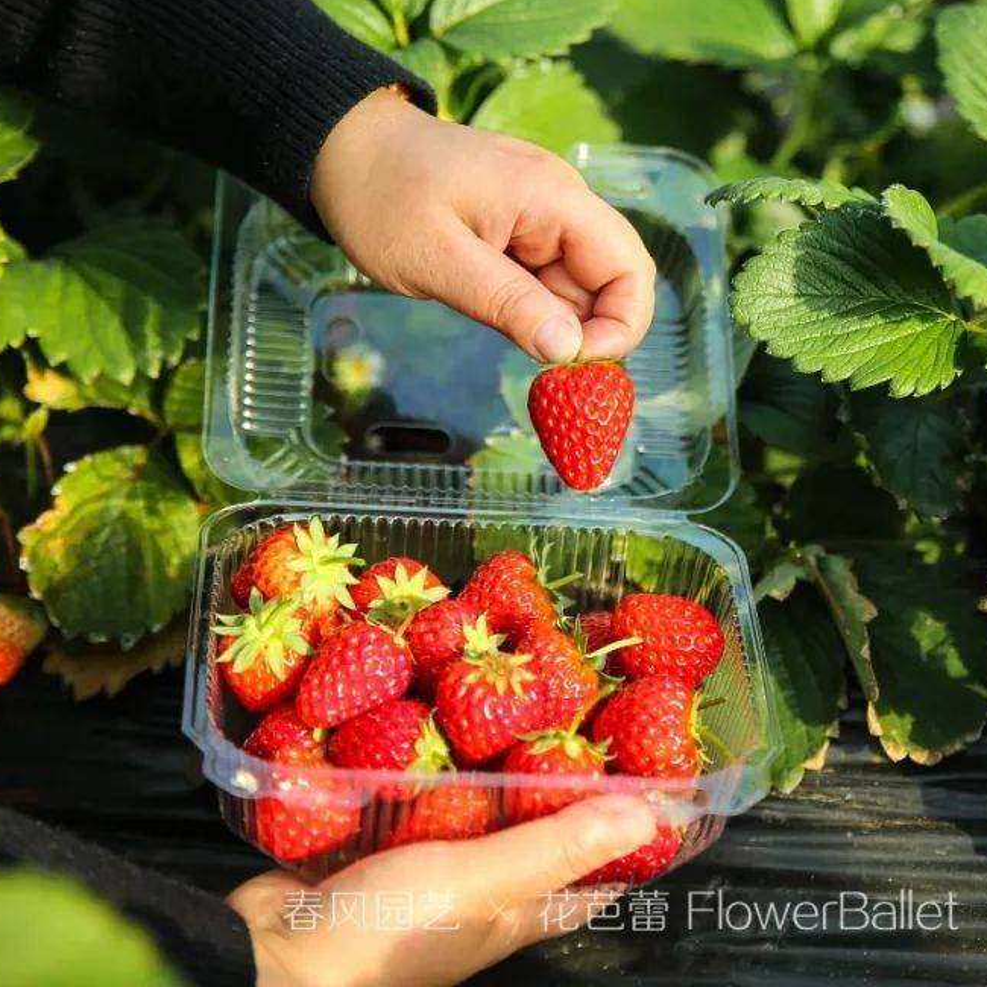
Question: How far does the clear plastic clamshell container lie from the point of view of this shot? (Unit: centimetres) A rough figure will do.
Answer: 82 centimeters.

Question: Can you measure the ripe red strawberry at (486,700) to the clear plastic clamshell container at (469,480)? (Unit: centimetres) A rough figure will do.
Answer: 16 centimeters.

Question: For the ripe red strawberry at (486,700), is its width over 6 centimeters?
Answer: No.

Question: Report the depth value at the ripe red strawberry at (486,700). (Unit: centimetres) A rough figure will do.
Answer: 67 centimeters.

